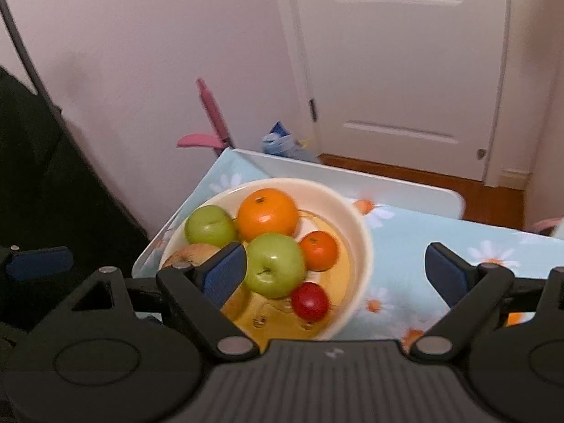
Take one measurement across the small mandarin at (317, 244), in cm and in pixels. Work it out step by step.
Real span ≈ 3.8 cm
Opposite edges: (313, 231), (327, 270)
Apparent span = √((327 − 313)² + (270 − 231)²) = 41 px
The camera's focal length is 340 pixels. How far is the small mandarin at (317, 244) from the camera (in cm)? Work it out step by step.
Depth = focal length × real span ÷ apparent span = 340 × 3.8 ÷ 41 = 31.5 cm
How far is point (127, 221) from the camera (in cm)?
54.4
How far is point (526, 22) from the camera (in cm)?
87.8
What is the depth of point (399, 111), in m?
1.321
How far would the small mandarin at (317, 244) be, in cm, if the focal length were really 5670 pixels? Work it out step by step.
Depth = focal length × real span ÷ apparent span = 5670 × 3.8 ÷ 41 = 525.5 cm
